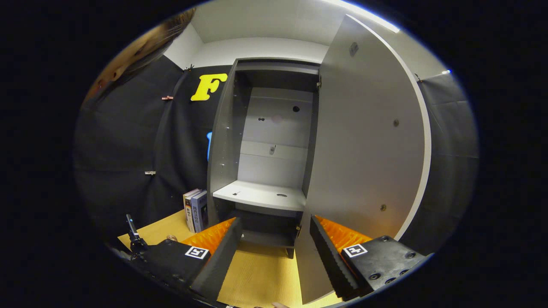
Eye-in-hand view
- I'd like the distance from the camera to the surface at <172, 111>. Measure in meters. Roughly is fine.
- 0.86 m.
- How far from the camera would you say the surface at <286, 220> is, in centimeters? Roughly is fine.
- 66 cm.
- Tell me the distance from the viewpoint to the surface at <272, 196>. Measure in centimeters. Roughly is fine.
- 51 cm.
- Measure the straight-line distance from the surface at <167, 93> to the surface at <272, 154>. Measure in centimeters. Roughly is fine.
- 107 cm.
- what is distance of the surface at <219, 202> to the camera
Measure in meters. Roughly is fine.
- 0.50 m.
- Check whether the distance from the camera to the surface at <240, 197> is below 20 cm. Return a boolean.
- False
